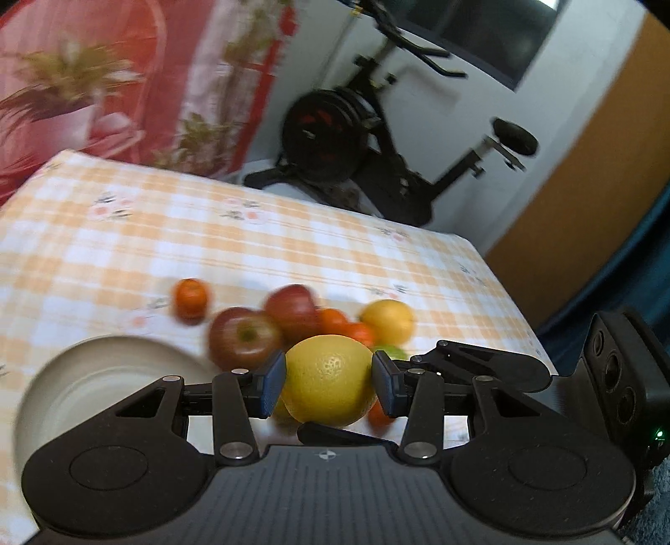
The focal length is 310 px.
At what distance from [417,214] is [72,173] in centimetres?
123.3

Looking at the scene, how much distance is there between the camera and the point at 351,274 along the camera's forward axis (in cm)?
42.3

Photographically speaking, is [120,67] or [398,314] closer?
[398,314]

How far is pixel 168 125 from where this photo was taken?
0.60 m

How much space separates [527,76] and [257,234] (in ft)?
4.75

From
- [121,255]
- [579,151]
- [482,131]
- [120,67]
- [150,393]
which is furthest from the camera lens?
[482,131]

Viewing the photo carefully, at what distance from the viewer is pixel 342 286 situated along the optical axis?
1.311ft

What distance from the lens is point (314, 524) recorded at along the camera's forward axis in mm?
40

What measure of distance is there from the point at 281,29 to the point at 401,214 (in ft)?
2.94

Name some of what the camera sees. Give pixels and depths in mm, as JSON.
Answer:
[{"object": "black exercise bike", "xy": [364, 138], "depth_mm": 1231}, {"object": "worktop", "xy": [293, 251], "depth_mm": 409}, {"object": "pale round plate", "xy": [83, 377], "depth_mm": 180}, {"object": "yellow lemon", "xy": [328, 379], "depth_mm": 145}]

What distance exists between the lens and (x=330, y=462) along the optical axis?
5.7 centimetres

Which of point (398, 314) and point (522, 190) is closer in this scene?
point (398, 314)

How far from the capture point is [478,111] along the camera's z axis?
1.16m

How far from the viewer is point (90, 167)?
1.154 feet

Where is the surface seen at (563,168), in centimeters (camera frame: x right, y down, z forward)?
(67.4, -32.8, 66.1)

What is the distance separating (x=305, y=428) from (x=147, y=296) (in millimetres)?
213

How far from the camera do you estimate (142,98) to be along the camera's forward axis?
1.556 ft

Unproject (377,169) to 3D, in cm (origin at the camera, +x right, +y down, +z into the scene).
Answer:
(21.8, -49.4, 128.5)
